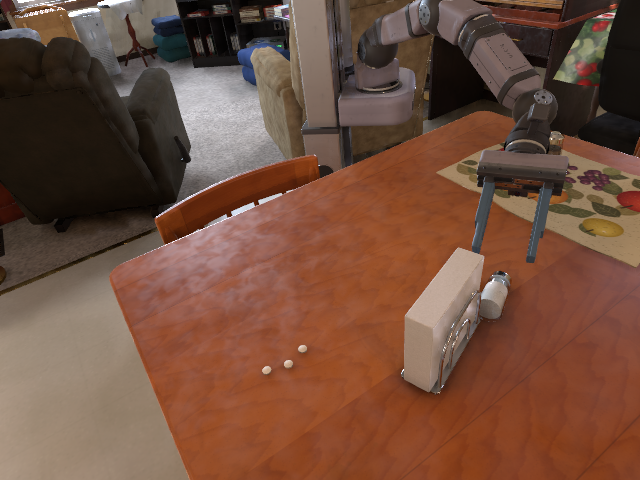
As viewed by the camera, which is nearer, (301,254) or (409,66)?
(301,254)

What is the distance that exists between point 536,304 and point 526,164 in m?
0.220

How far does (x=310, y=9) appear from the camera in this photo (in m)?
1.066

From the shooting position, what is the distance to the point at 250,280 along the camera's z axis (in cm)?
77.8

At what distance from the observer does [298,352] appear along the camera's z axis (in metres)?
0.641

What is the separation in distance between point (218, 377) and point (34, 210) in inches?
83.24

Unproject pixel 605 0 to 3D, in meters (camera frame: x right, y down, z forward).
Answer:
(1.407, -1.181, 2.157)

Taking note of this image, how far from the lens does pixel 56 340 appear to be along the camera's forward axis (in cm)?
175.3

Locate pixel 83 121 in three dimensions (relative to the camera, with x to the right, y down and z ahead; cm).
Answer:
(-98.7, -49.4, 182.5)

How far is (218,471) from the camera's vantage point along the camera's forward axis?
516mm

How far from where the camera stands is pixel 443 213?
873mm

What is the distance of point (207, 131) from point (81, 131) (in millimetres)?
1486

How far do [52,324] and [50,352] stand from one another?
164 mm

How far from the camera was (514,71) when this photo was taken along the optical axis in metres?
0.757

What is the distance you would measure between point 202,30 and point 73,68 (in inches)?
130.00

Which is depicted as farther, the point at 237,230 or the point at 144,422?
the point at 144,422

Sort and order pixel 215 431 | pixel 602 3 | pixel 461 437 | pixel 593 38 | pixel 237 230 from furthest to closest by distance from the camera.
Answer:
pixel 602 3 → pixel 593 38 → pixel 237 230 → pixel 215 431 → pixel 461 437

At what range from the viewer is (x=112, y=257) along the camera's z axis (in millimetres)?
2158

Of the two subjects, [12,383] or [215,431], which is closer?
[215,431]

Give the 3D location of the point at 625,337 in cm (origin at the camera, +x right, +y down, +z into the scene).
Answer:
(41.9, 13.4, 60.0)

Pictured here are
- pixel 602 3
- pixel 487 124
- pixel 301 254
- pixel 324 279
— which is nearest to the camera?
pixel 324 279

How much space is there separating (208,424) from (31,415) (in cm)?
129.6

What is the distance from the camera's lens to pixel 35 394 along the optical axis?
1.555 m
